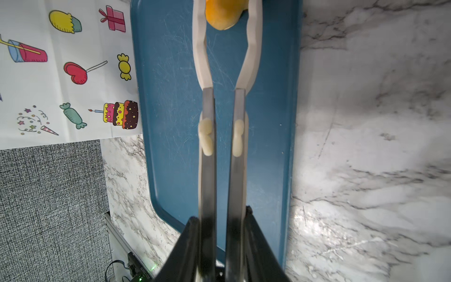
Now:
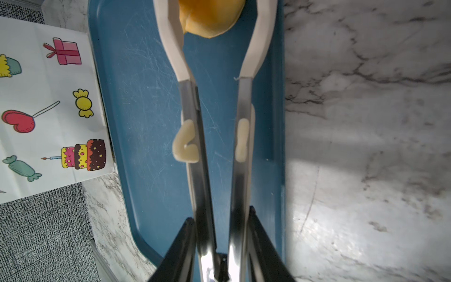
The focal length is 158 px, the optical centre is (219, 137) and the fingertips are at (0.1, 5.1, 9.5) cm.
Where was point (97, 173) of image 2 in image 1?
[129, 132]
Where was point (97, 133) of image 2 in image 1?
[133, 95]
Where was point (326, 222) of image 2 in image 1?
[342, 143]
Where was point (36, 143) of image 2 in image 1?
[86, 95]
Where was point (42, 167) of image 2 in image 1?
[88, 118]
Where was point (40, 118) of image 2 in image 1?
[91, 73]
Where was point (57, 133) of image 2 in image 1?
[103, 90]
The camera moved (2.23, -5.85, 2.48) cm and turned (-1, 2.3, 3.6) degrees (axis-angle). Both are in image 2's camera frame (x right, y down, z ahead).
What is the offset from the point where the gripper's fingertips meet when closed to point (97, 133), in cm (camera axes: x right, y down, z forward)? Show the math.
Match in image 1: (133, 95)
Lens distortion: small, but non-square pixels can throw off triangulation
Estimated depth ≈ 25.2 cm
Right of the camera = (x − centre x) × depth ÷ focal length = (97 − 219) × 25.2 ÷ 158 = -19.5 cm
Down from the camera = (y − centre y) × depth ÷ focal length = (133 − 137) × 25.2 ÷ 158 = -0.6 cm
Offset = (right, down, depth) − fingertips = (-19.5, -0.6, 25.2) − (0.1, 5.1, 9.5) = (-19.6, -5.7, 15.7) cm
Would the fingertips close on that exact spot? no
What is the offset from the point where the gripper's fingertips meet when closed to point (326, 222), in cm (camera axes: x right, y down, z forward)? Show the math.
Match in image 1: (342, 143)
Lens distortion: small
Without the rotation = (342, 143) rotated by (1, -2.3, -3.6) degrees = (332, 133)
Shift in y = 133 − 222 = -89 px
Pixels from centre = 133 − 137 = -4 px
Depth = (focal length × move down − pixels from centre × move ahead) ÷ shift = (158 × (-5.85) − (-4) × 2.48) ÷ (-89) = (-924.3 − (-9.92)) ÷ (-89) = -914.38 ÷ (-89) = 10.3 cm
Right of the camera ≈ 7.0 cm
Down from the camera ≈ 5.2 cm
Offset = (right, down, depth) − fingertips = (7.0, 5.2, 10.3) − (0.1, 5.1, 9.5) = (6.9, 0.1, 0.8) cm
Would the fingertips close on that exact spot? no
